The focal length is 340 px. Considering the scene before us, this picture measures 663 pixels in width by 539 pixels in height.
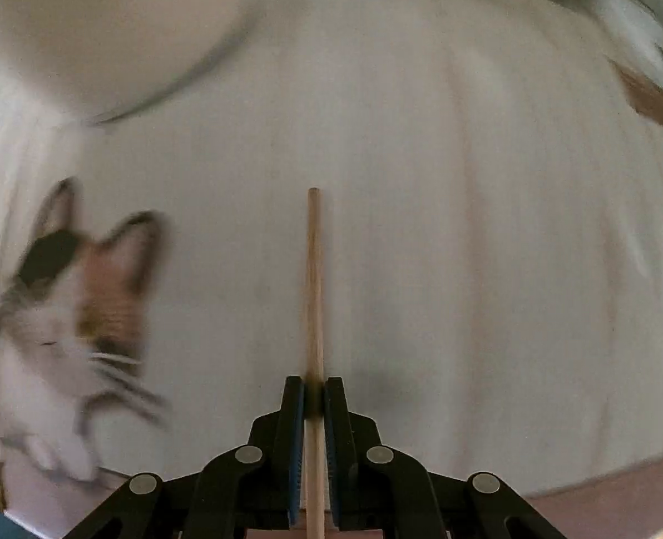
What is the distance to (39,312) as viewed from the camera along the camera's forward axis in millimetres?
139

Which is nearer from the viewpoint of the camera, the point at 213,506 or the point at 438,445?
the point at 213,506

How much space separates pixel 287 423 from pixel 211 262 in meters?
0.079

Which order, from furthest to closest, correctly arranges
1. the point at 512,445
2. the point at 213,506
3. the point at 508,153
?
1. the point at 508,153
2. the point at 512,445
3. the point at 213,506

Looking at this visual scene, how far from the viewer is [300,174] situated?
0.144 meters

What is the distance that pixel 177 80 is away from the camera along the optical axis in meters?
0.157

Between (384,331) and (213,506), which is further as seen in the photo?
(384,331)

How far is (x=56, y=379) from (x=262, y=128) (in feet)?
0.554

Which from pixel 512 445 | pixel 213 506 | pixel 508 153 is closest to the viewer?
pixel 213 506

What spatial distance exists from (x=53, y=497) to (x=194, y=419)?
0.132 meters

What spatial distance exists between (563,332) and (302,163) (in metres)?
0.141

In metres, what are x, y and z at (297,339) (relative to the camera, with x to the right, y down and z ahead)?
(-0.013, 0.028, 0.134)

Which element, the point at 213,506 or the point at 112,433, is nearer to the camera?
the point at 213,506

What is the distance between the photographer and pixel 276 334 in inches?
5.28

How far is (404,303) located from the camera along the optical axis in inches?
5.30

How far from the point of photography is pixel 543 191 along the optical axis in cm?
14.0

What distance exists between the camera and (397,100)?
149 mm

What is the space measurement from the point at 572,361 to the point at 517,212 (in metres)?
0.074

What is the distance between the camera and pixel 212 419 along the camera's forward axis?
5.07 inches

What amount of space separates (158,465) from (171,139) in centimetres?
15.9

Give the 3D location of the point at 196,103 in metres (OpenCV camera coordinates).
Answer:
(-0.068, -0.088, 0.154)

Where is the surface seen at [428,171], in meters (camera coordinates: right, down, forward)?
(0.042, -0.043, 0.143)

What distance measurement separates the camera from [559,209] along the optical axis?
13.9 cm
